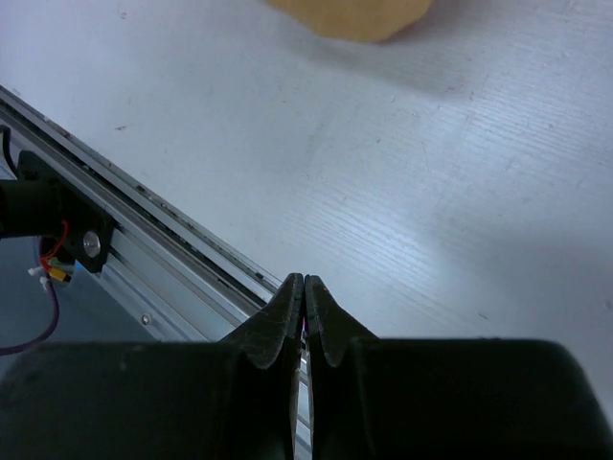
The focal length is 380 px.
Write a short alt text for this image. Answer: Wrist view of a gripper over a pale tabletop
Taking 0.6 m as the threshold, is the aluminium rail seen at <144, 278> beyond it from the camera? Answer: No.
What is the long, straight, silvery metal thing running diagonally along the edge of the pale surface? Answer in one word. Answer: Rail
Distance from the point at <557, 212> to the point at <594, 51>? I need it in metres. Answer: 0.075 m.
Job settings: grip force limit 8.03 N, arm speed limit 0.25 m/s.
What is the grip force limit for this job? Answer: 8.03 N
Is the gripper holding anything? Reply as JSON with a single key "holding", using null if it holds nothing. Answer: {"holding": null}
